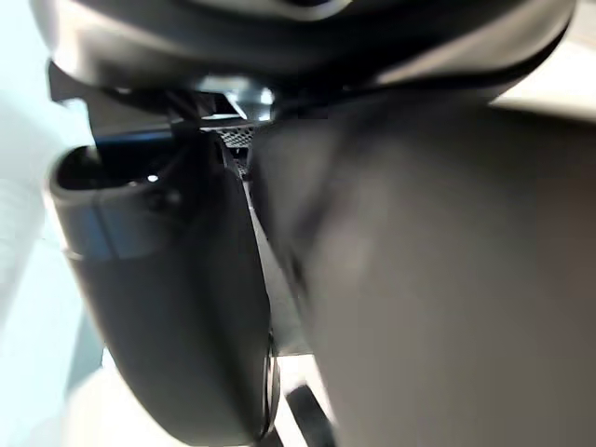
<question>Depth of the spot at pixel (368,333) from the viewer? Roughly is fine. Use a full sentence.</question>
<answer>Measured from the camera, the spot at pixel (368,333) is 2 in away.</answer>
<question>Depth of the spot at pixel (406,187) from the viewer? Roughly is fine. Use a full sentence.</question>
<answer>Measured from the camera, the spot at pixel (406,187) is 2 in away.</answer>
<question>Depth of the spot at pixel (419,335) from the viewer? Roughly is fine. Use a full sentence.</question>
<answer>Measured from the camera, the spot at pixel (419,335) is 2 in away.</answer>
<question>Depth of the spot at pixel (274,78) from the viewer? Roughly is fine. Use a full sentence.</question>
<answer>Measured from the camera, the spot at pixel (274,78) is 2 in away.</answer>
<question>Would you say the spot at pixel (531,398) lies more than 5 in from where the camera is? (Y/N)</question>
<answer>N.</answer>
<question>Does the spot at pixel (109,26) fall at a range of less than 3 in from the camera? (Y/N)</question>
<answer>Y.</answer>
